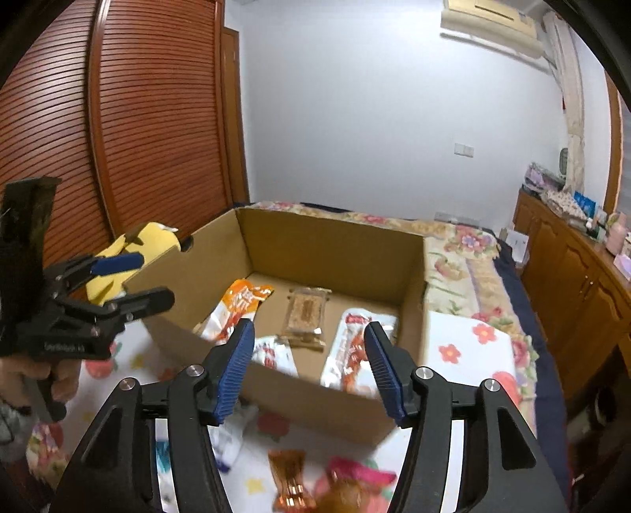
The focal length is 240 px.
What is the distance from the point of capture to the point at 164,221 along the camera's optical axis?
875mm

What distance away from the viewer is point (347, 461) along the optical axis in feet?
0.563

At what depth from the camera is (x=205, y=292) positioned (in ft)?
1.111

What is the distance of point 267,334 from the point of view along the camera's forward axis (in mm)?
317

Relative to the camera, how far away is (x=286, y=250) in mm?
389

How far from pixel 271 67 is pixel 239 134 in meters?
0.707

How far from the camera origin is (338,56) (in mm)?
1411

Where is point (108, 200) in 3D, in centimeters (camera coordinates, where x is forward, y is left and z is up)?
(60.4, 69.1, 20.9)

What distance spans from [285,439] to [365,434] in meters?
0.085

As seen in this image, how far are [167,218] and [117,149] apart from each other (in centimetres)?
37.8

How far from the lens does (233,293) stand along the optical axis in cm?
35.9

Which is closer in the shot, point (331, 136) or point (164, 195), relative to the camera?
point (164, 195)

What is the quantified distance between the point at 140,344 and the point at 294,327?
241 millimetres

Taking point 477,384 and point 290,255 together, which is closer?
point 477,384

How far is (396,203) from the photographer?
194.4 centimetres

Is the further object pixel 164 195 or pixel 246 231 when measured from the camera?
pixel 164 195

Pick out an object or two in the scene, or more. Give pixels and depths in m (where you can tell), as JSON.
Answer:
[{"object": "copper wrapper", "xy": [290, 478]}, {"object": "grain bar", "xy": [306, 316], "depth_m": 0.322}]

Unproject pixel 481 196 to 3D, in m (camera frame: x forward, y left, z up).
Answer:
(1.600, -1.439, 0.543)
